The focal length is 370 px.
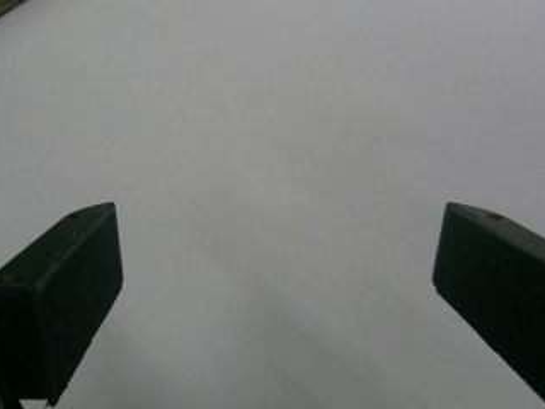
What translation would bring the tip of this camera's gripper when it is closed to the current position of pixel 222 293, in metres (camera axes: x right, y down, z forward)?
(-0.025, 0.039, 0.073)

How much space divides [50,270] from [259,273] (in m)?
0.13

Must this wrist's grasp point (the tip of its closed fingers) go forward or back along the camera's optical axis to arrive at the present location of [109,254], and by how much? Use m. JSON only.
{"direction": "back", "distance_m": 0.026}

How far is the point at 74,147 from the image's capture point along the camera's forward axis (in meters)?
0.24

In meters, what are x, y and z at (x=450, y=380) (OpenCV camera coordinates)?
(0.074, 0.074, 0.160)

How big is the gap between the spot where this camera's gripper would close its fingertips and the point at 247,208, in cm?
9.7

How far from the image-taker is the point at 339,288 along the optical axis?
18.3cm

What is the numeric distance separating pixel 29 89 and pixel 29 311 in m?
0.29

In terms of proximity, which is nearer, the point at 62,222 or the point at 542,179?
the point at 62,222

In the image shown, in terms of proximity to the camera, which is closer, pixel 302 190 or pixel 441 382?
pixel 441 382

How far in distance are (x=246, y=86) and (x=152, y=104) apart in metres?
0.07

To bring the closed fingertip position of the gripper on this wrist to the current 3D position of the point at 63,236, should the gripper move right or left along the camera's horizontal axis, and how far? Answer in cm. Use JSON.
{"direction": "left", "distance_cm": 4.4}

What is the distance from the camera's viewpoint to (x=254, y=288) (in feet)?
0.61

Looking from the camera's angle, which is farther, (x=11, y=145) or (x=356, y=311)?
(x=11, y=145)

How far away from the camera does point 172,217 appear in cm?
21.0

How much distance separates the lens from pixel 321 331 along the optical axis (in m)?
0.17

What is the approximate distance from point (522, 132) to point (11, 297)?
0.25m

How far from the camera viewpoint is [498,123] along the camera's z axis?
219mm

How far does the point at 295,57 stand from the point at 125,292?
0.19 m

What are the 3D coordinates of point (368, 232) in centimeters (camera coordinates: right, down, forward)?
(4.9, 1.4, 19.5)

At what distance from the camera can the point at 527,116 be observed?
0.22 m

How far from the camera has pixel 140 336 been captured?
7.06 inches

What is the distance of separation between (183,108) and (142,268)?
0.11 metres

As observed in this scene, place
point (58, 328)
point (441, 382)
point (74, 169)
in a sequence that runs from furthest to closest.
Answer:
point (74, 169)
point (441, 382)
point (58, 328)

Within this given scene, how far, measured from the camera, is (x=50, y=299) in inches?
2.42

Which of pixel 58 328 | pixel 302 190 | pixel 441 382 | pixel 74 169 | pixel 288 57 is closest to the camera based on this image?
pixel 58 328

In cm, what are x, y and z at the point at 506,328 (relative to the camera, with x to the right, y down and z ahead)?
(4.8, 2.5, 7.9)
